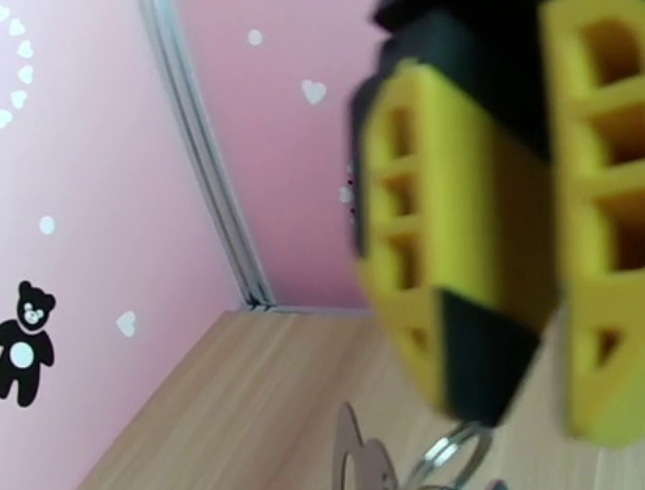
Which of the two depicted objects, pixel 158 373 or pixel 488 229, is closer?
pixel 488 229

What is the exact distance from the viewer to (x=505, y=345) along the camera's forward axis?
94mm

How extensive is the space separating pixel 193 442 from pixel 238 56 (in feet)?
1.745

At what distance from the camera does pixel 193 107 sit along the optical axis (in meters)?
0.831

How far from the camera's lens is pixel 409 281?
0.322ft

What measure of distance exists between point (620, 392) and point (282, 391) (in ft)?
2.106

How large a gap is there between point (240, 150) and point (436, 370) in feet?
2.604

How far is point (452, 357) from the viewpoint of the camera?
3.43 inches

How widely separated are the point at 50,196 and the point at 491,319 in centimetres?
68.0

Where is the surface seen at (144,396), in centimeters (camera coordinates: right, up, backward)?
(-26.7, -21.5, -75.0)

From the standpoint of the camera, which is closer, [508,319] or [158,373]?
[508,319]

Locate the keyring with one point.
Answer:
(447, 473)

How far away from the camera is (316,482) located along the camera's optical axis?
52.0 centimetres

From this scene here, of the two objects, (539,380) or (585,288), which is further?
(539,380)

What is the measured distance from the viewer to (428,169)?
92mm

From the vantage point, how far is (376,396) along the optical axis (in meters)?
0.607

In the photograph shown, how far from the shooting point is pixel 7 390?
22.04 inches

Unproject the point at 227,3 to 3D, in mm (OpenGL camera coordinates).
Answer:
(-148, 350, -735)
